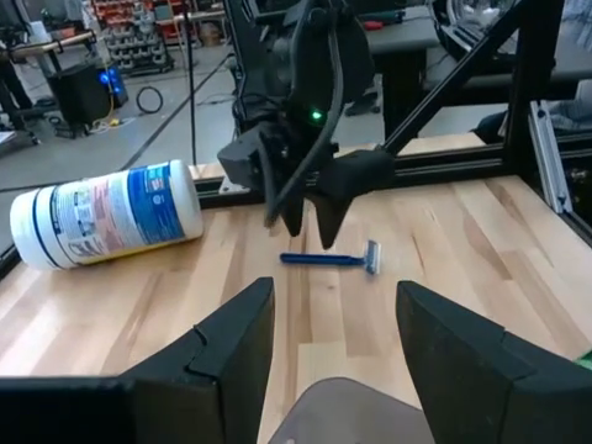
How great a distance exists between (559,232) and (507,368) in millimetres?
479

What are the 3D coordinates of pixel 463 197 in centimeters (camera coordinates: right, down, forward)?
(22.9, -3.3, 54.4)

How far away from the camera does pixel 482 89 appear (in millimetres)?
760

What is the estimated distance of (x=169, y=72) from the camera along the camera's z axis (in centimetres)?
542.6

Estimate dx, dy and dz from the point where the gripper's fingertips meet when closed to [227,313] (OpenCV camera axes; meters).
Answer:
(-0.025, -0.001, -0.026)

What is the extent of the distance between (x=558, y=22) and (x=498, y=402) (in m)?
0.560

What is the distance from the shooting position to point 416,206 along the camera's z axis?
1.779 ft

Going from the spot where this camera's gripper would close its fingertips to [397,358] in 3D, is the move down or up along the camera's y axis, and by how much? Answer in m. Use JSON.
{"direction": "down", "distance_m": 0.098}

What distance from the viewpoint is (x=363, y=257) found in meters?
0.466

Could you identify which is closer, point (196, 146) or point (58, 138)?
point (196, 146)

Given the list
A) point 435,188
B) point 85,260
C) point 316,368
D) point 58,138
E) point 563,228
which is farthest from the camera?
point 58,138

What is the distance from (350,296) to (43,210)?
0.372 metres

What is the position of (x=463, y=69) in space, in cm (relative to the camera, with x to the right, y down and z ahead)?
(21.4, -19.5, 50.8)

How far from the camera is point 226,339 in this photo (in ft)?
0.234

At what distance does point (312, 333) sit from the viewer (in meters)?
0.379

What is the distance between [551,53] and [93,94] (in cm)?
431.8

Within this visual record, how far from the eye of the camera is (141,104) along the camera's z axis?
4379 millimetres

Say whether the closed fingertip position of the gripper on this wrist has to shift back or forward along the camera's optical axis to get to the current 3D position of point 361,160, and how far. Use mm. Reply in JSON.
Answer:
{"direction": "forward", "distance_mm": 223}

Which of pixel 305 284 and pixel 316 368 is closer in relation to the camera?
pixel 316 368

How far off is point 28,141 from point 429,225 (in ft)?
14.360

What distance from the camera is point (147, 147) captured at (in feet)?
10.858

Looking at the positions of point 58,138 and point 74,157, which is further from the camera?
point 58,138

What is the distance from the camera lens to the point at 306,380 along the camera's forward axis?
33.6 cm

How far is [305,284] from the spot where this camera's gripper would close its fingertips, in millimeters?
335

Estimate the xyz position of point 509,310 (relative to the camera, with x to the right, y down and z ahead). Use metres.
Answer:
(0.200, 0.082, 0.368)

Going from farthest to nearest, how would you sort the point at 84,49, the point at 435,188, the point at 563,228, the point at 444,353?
the point at 84,49 > the point at 435,188 > the point at 563,228 > the point at 444,353

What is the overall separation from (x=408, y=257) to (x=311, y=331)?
15.0 cm
